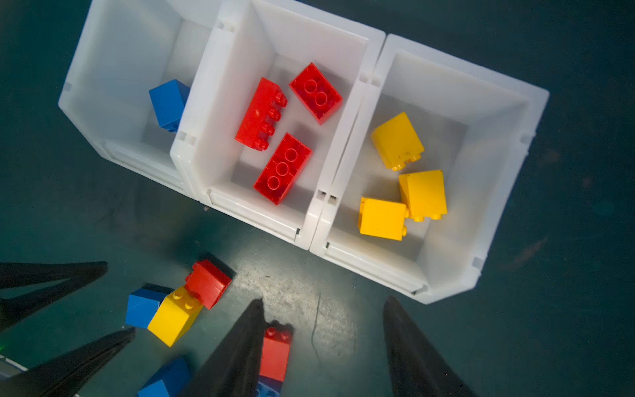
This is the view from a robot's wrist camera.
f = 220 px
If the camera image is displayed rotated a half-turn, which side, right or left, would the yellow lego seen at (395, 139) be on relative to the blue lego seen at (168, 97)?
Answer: left
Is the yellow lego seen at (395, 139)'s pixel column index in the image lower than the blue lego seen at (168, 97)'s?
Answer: no
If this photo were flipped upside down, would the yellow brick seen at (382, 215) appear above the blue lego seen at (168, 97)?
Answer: yes
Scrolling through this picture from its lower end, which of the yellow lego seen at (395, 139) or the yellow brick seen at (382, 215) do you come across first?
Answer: the yellow brick
